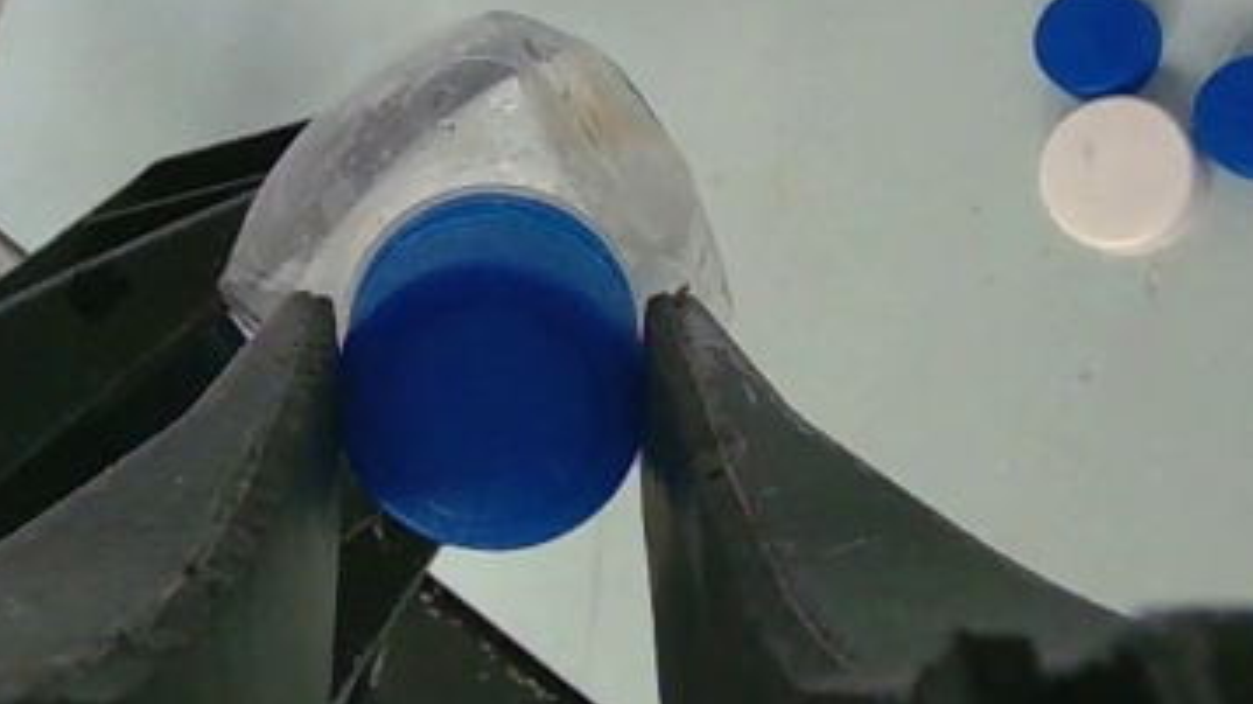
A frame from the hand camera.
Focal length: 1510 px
Q: Hey, the place where the white cap at [1114, 169] is: how would the round blue plastic cap at [1104, 26] have to move to get there, in the camera's left/right, up/down and forward/back?
[a] right: 0.0 centimetres; up: 3.7 centimetres; back: 0.7 centimetres
[b] right: 0.0 centimetres; down: 3.7 centimetres; back: 0.7 centimetres
A: [b] right: 0.0 centimetres; down: 3.7 centimetres; back: 0.7 centimetres
Q: If the fingers spread to 2 centimetres, is the white cap at [1114, 169] narrow enough for them?
[a] Yes
[b] No
A: [b] No
Q: Compared with 1.6 centimetres, is the round blue plastic cap at [1104, 26] narrower?
[a] No
[b] Yes
A: [a] No
